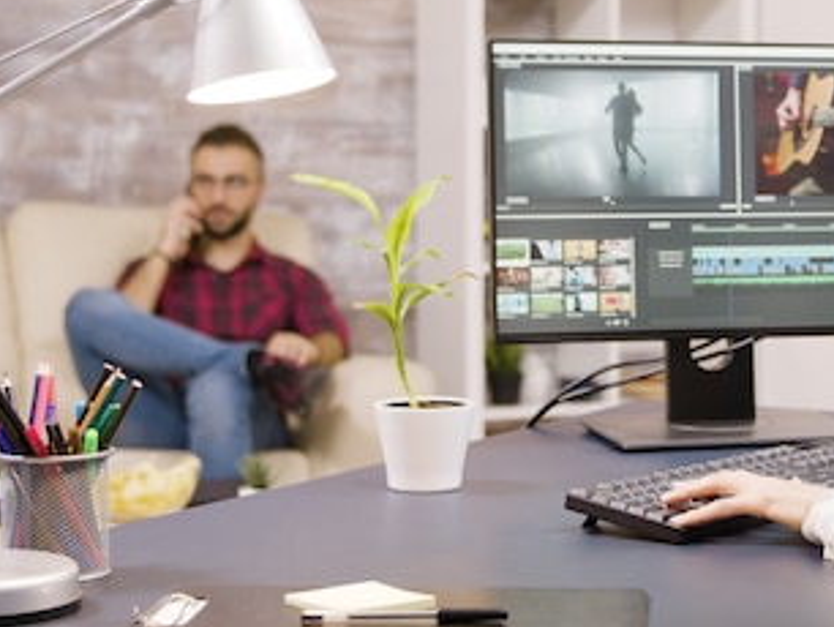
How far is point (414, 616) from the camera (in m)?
1.643
